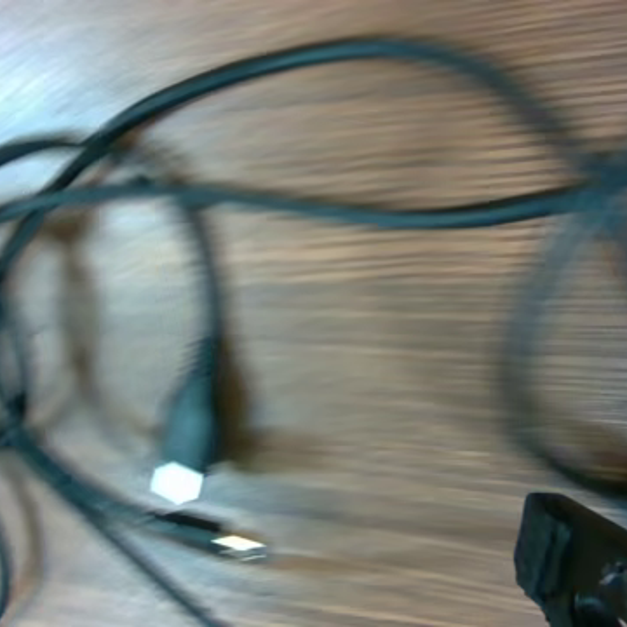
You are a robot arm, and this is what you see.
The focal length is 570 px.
Operator: Right or left: which way to slide the gripper toward the small plug @ <199, 532>?
Robot: left
Operator: Along the approach vector, what's the offset from the TCP to the small plug @ <199, 532>? [mm]
Robot: 87
